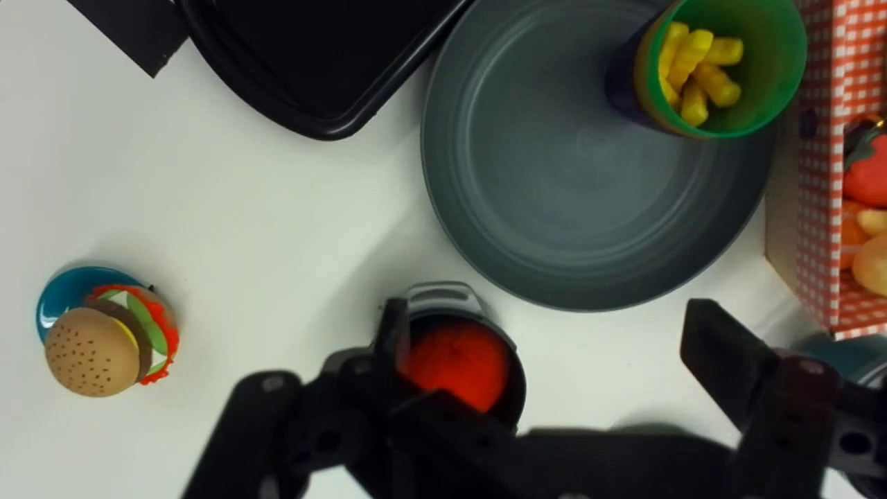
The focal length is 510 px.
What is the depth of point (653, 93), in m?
0.282
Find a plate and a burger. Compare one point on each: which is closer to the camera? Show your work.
Plate: at (568, 187), depth: about 39.5 cm
Burger: at (93, 354), depth: about 33.6 cm
Compare the depths: 33.6 < 39.5
Closer to the camera: burger
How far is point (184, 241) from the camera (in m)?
0.395
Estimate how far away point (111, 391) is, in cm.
35.0
